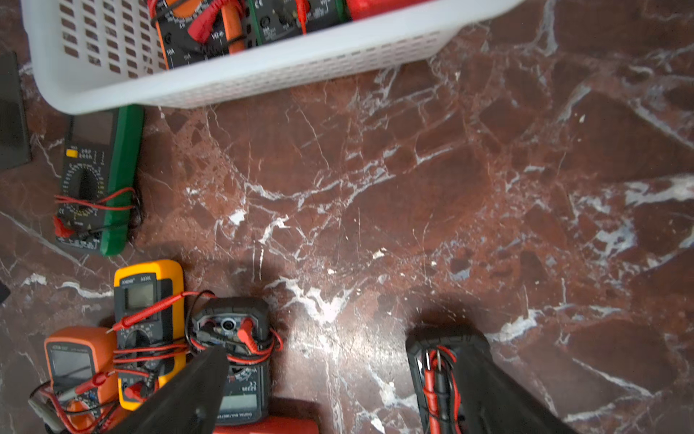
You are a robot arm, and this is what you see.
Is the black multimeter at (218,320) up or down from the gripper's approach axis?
Down
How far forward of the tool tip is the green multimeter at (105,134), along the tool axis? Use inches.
8.7 inches
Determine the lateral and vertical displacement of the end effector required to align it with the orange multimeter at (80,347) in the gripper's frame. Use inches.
Left 11.5 inches / down 6.1 inches
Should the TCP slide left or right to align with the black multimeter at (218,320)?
Left
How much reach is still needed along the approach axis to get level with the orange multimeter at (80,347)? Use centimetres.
11.9 centimetres
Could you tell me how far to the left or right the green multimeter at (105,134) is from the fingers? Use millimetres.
Left 267 millimetres
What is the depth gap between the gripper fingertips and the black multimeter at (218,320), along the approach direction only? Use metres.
0.098 metres
